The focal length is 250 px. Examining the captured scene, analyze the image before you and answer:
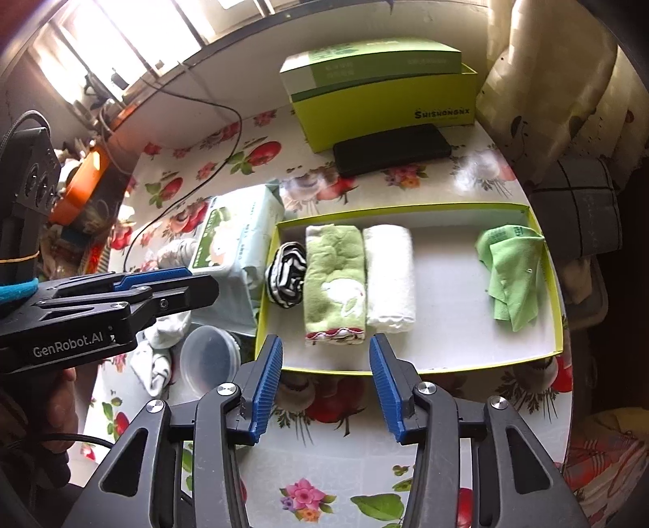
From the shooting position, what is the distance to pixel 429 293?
22.3 cm

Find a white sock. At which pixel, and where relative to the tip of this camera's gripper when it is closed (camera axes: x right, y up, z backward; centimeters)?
[164,337], offset (-20.1, -4.0, -13.0)

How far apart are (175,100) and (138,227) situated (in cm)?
30.6

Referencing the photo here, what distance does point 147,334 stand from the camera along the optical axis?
0.859 ft

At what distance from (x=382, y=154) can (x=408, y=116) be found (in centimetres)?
8.3

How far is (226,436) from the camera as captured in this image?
0.063 meters

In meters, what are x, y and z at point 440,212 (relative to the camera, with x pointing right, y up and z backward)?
(0.118, 0.064, -0.228)

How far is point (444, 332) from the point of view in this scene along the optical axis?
20.5cm

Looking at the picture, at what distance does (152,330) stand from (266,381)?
0.871 feet

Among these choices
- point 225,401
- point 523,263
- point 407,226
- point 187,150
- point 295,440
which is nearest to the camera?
point 225,401

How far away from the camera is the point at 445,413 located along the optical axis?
0.063m

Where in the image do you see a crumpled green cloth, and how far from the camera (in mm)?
(513, 269), 178 mm

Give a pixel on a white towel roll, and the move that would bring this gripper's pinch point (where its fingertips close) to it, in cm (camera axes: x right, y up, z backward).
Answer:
[389, 276], offset (5.6, 3.6, -8.3)

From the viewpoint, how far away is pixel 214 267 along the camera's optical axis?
0.230 meters

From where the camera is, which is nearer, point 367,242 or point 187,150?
point 367,242

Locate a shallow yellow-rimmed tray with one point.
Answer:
[558, 349]

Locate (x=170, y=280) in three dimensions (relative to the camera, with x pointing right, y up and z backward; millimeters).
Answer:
(-85, -2, -119)

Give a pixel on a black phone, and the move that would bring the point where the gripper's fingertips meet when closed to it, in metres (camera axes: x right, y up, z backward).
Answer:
[391,148], offset (0.092, 0.213, -0.176)

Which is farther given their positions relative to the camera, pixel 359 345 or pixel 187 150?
pixel 187 150

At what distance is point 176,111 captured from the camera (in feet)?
1.355

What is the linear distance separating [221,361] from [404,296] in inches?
6.63

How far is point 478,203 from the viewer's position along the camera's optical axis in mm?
208

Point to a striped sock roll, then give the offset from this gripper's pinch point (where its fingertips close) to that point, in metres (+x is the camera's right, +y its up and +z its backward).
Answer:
(286,276), offset (-0.038, 0.036, -0.110)
